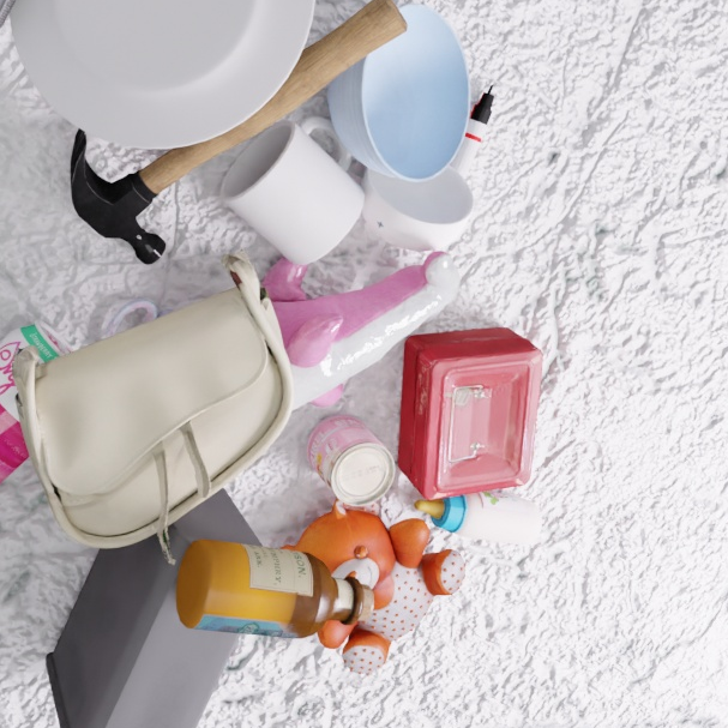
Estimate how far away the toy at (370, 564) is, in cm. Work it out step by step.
Edge pixels: (427, 524), (317, 635)
Physical span: about 15.7 cm
Span in the image = sqrt((427 - 317)^2 + (635 - 524)^2) = 156 px
Focal length: about 1100 px
Depth = focal length * physical span / span in the image = 1100 * 15.7 / 156 = 110.7 cm
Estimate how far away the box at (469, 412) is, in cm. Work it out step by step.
Edge pixels: (471, 329), (471, 493)
Physical span: about 16.3 cm
Span in the image = 493 - 329 = 164 px
Depth = focal length * physical span / span in the image = 1100 * 16.3 / 164 = 109.3 cm
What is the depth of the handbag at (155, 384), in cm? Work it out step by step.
Edge pixels: (34, 468), (286, 352)
Physical span: about 21.6 cm
Span in the image = sqrt((286 - 34)^2 + (468 - 352)^2) = 277 px
Depth = focal length * physical span / span in the image = 1100 * 21.6 / 277 = 85.8 cm
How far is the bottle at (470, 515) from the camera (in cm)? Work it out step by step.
Edge pixels: (415, 505), (541, 524)
Physical span: about 13.4 cm
Span in the image = sqrt((541 - 415)^2 + (524 - 505)^2) = 127 px
Depth = focal length * physical span / span in the image = 1100 * 13.4 / 127 = 116.1 cm
